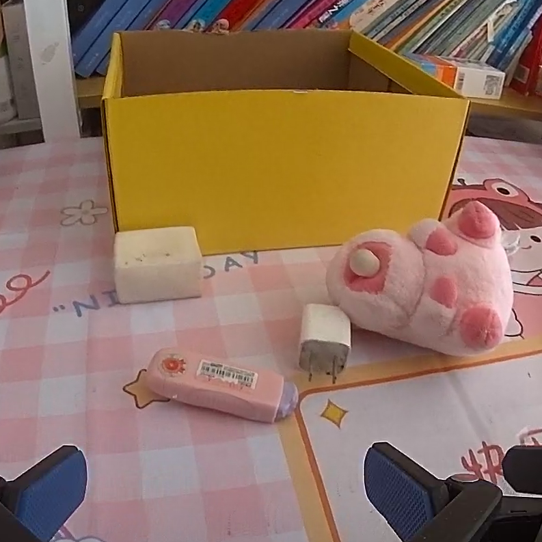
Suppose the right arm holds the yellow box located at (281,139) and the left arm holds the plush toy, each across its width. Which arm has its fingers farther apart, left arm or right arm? right arm
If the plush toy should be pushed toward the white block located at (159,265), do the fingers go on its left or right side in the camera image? right
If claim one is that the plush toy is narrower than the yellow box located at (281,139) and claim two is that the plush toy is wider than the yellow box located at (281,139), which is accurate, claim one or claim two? claim one
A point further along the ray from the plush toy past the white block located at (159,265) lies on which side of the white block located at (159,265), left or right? left
